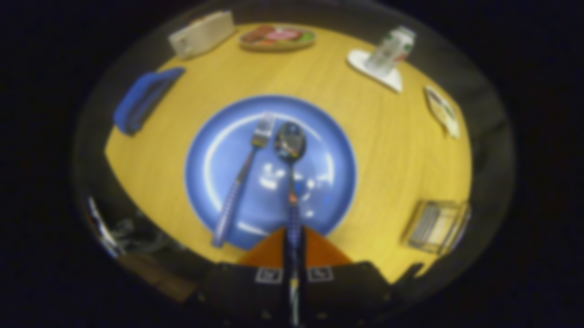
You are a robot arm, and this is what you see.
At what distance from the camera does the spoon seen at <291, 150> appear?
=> 16.5 cm
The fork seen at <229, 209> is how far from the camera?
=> 14.0 cm
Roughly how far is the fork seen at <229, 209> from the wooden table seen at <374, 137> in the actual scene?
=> 22.7 cm
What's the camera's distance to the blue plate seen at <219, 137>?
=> 16.9 cm
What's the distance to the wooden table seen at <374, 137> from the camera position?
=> 20.4 cm
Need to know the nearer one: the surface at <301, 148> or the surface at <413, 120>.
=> the surface at <301, 148>
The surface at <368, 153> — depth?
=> 19.9 cm
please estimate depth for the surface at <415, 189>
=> 19.7 cm
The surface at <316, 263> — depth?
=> 7.8 cm
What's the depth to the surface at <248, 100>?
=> 16.3 cm
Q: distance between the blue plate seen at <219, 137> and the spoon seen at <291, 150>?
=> 9.5 cm
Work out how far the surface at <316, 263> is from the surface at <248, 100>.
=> 20.2 cm
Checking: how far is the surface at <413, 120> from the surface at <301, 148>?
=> 25.6 cm
